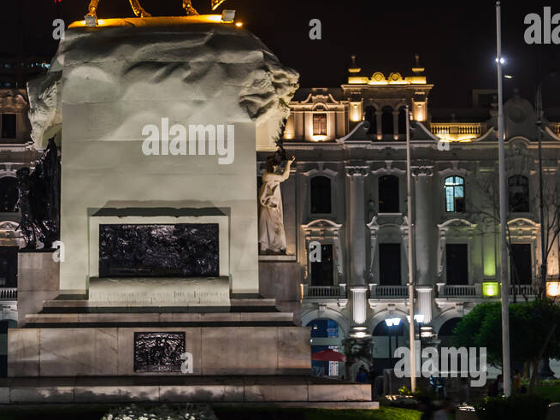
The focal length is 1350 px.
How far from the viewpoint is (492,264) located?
234 ft

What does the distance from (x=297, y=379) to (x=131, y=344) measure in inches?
139

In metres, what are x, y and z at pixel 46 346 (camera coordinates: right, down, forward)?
(-4.84, 2.82, 27.90)

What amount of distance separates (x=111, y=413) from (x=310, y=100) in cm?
4739

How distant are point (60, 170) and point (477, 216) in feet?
142

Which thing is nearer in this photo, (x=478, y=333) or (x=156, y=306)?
(x=156, y=306)

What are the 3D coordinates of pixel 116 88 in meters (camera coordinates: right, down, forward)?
(-3.55, -2.65, 29.31)

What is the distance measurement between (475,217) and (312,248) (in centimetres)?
872

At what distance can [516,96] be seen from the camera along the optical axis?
237 ft

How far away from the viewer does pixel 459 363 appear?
6156 centimetres

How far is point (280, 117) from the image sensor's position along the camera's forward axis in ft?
103

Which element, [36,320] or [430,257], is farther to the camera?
[430,257]

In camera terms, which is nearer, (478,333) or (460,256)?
(478,333)

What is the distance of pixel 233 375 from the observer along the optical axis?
2803 cm

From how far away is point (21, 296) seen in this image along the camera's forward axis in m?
31.0

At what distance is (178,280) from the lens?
28.8 metres

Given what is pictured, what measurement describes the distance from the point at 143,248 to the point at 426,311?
4219 centimetres

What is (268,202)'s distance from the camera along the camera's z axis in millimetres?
31479

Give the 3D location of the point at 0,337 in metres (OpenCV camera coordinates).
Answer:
(-14.35, 6.56, 68.96)

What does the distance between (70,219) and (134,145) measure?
212 centimetres

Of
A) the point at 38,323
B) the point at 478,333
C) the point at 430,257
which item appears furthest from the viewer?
the point at 430,257

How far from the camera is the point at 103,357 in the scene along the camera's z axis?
27950 mm

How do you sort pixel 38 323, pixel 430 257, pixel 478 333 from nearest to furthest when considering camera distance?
pixel 38 323
pixel 478 333
pixel 430 257
